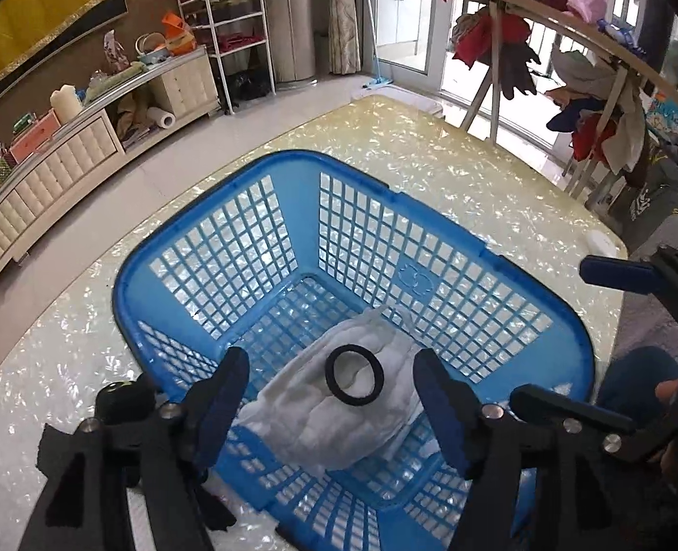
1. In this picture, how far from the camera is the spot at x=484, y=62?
The depth is 55.8 cm.
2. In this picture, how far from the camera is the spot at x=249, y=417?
The depth is 14.3 cm.
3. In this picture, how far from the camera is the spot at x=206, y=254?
The depth is 20.1 cm.
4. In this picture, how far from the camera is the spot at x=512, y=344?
The depth is 17.4 cm.
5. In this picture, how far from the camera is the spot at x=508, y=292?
The depth is 15.5 cm.
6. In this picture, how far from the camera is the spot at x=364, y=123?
The depth is 46.3 cm.
